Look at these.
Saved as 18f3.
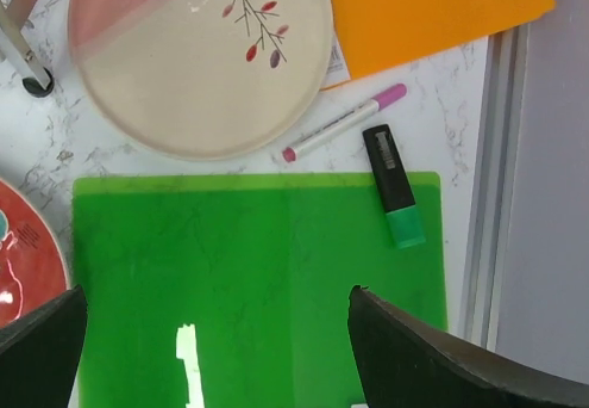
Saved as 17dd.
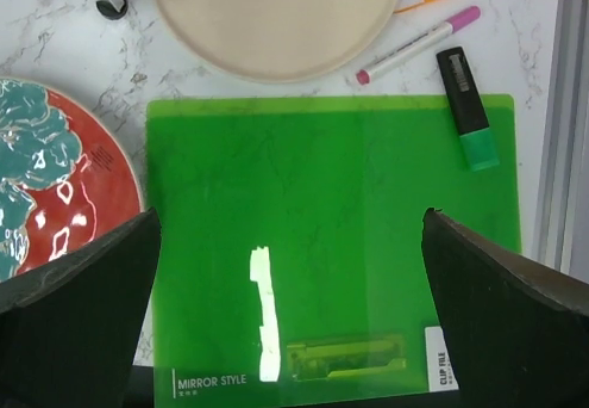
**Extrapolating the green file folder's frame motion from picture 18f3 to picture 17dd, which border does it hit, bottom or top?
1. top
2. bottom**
1.

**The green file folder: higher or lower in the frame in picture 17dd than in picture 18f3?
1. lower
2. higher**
2.

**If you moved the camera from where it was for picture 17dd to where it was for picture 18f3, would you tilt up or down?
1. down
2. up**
2.

